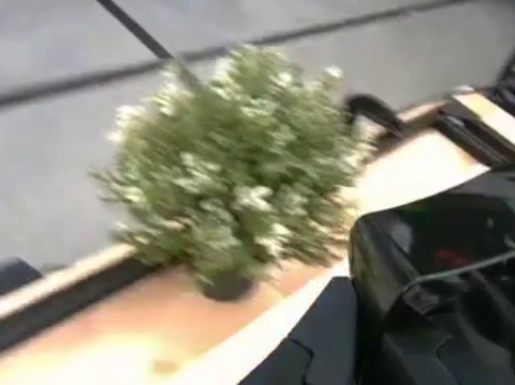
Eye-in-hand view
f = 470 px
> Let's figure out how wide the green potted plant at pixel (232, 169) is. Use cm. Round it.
I'd estimate 17 cm.
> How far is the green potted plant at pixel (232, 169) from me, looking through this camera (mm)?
Roughly 296 mm from the viewpoint.
